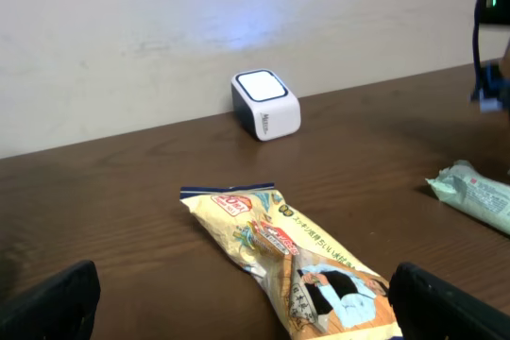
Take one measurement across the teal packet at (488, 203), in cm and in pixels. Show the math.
Physical size ≈ 4.3 cm
Opposite edges: (480, 220), (499, 182)
Apparent size = √((499 − 480)² + (220 − 182)²) = 42 px
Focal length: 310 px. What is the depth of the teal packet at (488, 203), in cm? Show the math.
Depth = focal length × physical size ÷ apparent size = 310 × 4.3 ÷ 42 = 31.7 cm
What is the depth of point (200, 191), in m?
0.307
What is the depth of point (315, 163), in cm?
45.3
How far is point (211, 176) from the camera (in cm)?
44.1
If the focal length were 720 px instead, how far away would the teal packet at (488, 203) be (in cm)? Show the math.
Depth = focal length × physical size ÷ apparent size = 720 × 4.3 ÷ 42 = 73.7 cm
